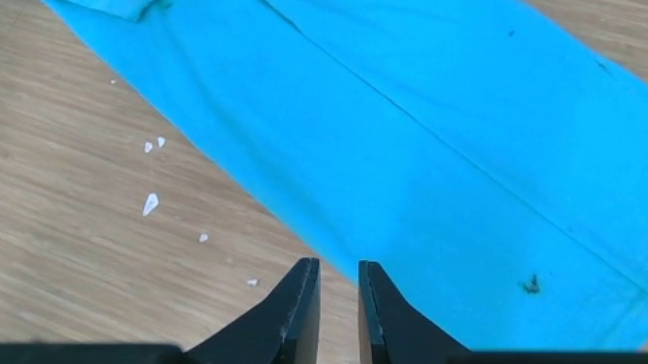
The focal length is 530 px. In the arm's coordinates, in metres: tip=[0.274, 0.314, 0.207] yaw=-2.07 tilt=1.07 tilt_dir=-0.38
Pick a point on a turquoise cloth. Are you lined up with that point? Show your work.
Turquoise cloth: pixel (426, 128)
Going straight down, the gripper lands at: (400, 296)
Gap right in the picture ≈ 0.018 m
Gap up in the picture ≈ 0.107 m
Picture right, in the arm's axes = (cos(yaw), sin(yaw)) = (cos(-2.07), sin(-2.07)) = (-0.479, -0.878)
Picture up, in the arm's axes = (-sin(yaw), cos(yaw)) = (0.878, -0.479)
Move = gap right × picture right + gap up × picture up = 0.018 × (-0.479, -0.878) + 0.107 × (0.878, -0.479) = (0.085, -0.067) m
Target = tip + move = (0.274, 0.314) + (0.085, -0.067) = (0.359, 0.247) m
Distance to move = √(0.085² + (-0.067)²) = 0.108 m
Lined up (within 0.02 m)? 0.108 ≥ 0.02, so no
